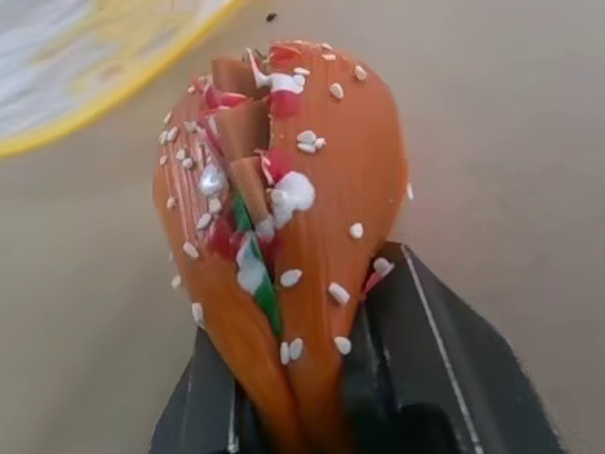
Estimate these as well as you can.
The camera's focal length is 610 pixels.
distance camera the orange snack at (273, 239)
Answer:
~2.7 in
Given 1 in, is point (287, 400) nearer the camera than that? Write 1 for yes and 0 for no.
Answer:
0
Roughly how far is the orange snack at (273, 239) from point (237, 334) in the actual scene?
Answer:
~0.5 in
